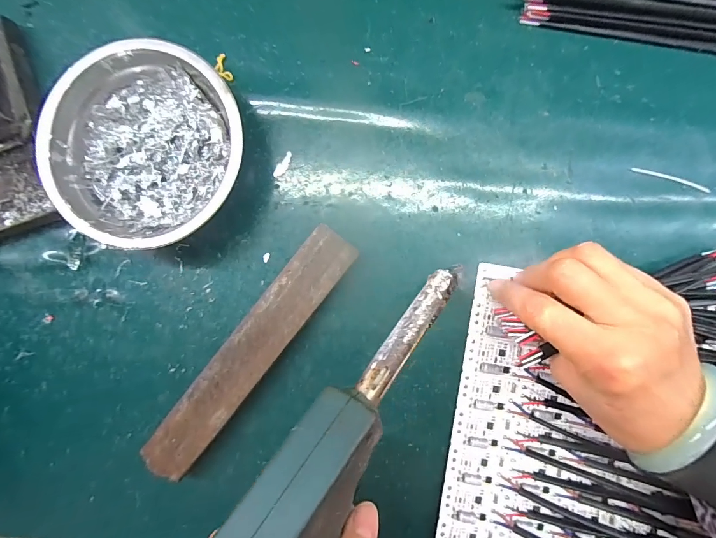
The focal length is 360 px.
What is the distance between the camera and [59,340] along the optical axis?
26.7 cm

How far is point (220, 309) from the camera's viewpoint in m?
0.261

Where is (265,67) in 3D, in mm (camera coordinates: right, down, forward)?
(-66, -145, 261)

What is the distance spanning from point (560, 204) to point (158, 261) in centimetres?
28.8

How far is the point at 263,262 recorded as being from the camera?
0.860 feet

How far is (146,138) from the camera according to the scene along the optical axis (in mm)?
257

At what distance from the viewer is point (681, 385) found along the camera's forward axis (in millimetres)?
179

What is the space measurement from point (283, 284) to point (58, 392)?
0.194m

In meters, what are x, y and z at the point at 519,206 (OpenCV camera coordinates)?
(0.113, -0.043, 0.255)

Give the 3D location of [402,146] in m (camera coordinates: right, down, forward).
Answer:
(0.032, -0.087, 0.258)

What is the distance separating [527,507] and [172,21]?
42.4cm

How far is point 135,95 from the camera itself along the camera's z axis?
250mm

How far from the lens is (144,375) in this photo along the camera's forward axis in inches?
10.35

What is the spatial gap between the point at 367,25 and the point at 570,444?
32.4 cm

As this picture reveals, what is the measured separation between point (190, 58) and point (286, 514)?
0.818 feet

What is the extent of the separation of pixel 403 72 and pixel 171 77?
15.7 centimetres

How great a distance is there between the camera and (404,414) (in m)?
0.255

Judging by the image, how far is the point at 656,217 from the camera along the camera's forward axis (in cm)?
25.4
